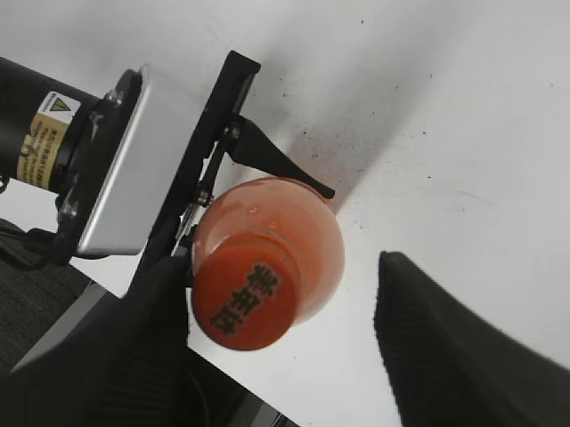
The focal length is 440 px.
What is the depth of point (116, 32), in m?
0.35
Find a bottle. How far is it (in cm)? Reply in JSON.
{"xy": [268, 249], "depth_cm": 11.2}
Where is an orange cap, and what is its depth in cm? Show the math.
Location: (244, 289)
Edge pixels: (245, 237), (245, 350)
Size in pixels = 350 − 237 = 113 px
True size ≈ 2.8 cm
Depth = focal length × true size ÷ size in pixels = 440 × 2.8 ÷ 113 = 10.9 cm
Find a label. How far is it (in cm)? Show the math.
Location: (58, 108)
Edge pixels: (28, 183), (62, 95)
Size in pixels = √((62 − 28)² + (183 − 95)²) = 94 px
True size ≈ 4.6 cm
Depth = focal length × true size ÷ size in pixels = 440 × 4.6 ÷ 94 = 21.5 cm
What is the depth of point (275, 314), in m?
0.11
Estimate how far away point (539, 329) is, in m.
0.34
